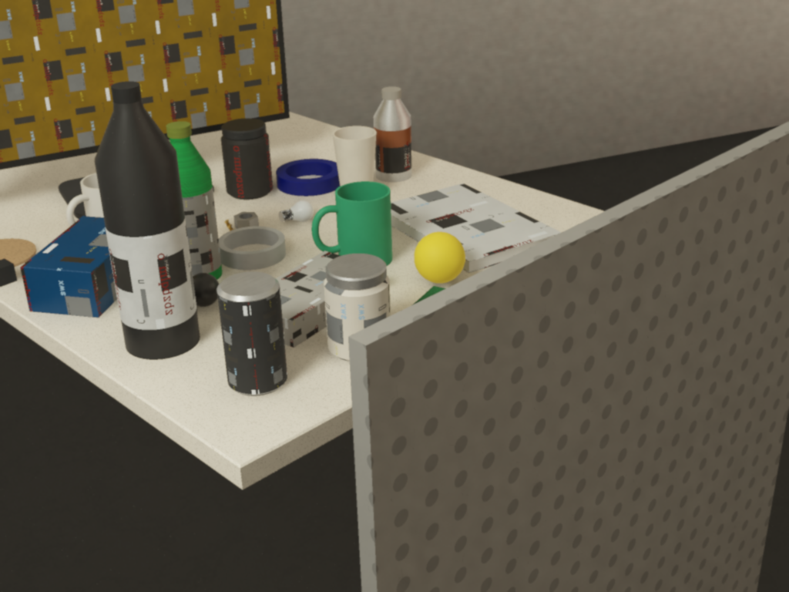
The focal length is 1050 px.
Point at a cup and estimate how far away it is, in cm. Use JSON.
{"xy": [354, 153], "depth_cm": 157.3}
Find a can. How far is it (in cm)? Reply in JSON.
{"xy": [253, 333], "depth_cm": 110.0}
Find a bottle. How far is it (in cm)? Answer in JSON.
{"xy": [392, 138], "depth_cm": 165.9}
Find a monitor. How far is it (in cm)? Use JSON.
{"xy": [142, 44], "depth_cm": 159.3}
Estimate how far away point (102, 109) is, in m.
1.605
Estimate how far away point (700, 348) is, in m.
1.203
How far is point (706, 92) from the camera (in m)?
4.522
